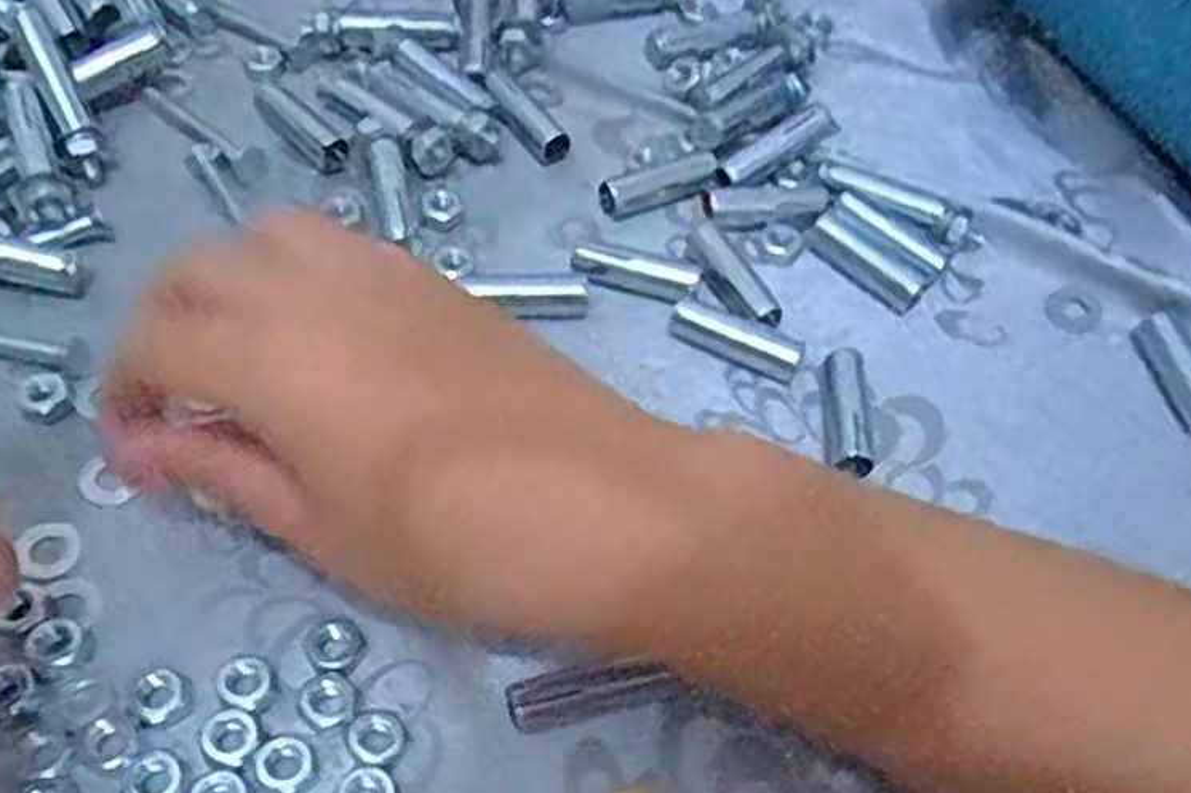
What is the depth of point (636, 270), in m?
0.324
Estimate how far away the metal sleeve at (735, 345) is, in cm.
31.8
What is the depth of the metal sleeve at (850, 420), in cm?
30.7
